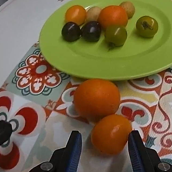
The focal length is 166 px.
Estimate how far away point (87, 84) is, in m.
0.14
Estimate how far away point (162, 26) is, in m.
0.21
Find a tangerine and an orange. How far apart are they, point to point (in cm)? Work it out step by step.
Tangerine: pixel (111, 134), depth ≈ 11.9 cm
Orange: pixel (97, 99), depth ≈ 12.9 cm
Difference across the image ≈ 2.7 cm
Depth difference = 12.9 − 11.9 = 1.0 cm
Total distance = √(difference across the image² + depth difference²) = √(2.7² + 1.0²) = 2.9 cm
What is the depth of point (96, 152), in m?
0.14
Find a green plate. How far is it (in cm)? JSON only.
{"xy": [124, 64], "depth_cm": 17.2}
